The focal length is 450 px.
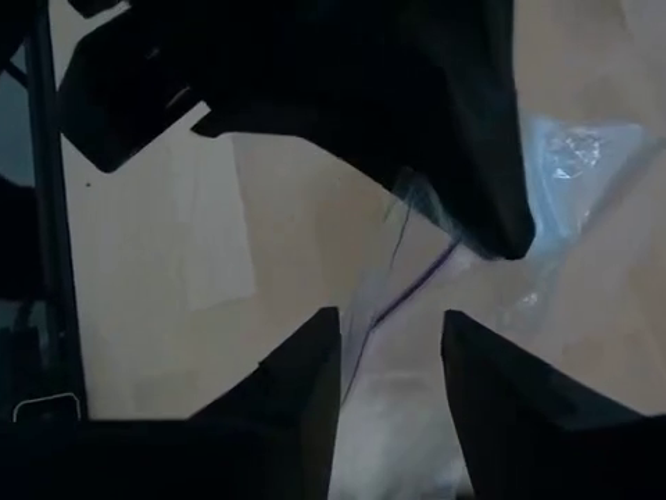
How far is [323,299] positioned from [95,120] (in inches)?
6.79

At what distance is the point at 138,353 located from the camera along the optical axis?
27.8 centimetres

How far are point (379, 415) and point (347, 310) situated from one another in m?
0.06

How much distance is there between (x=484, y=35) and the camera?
0.09m

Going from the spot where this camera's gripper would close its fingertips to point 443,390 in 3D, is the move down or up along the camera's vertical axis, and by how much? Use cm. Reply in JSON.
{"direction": "down", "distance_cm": 6.0}

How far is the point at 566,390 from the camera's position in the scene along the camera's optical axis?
0.206ft

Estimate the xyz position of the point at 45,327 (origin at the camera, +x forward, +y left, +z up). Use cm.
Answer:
(28.7, 18.2, -4.9)

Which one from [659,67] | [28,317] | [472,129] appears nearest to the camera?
[472,129]

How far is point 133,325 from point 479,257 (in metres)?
0.24

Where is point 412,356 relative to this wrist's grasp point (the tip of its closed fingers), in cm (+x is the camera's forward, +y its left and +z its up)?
(14.7, -3.3, -4.2)

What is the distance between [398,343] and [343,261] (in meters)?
0.06

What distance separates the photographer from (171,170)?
0.967 feet

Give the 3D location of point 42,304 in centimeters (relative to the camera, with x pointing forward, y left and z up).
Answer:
(29.1, 18.6, -3.5)

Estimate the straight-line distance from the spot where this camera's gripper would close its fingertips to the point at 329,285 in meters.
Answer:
0.16

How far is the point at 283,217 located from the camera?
0.28m

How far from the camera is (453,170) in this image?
0.09 m

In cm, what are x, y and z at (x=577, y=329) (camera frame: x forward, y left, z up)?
(24.7, -13.7, -4.5)

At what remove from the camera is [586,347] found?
0.24 meters

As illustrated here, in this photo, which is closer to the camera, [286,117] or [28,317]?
[286,117]

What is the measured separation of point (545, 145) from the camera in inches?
10.44

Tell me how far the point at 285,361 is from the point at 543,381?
4.0cm

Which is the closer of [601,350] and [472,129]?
[472,129]

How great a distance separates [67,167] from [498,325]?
0.966ft

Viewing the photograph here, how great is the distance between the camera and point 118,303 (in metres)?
0.28

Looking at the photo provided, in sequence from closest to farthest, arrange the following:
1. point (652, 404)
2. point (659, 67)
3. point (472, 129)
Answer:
point (472, 129), point (652, 404), point (659, 67)

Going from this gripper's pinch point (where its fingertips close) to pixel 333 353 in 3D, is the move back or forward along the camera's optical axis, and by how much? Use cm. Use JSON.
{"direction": "back", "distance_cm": 1.9}

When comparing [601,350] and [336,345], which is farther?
[601,350]
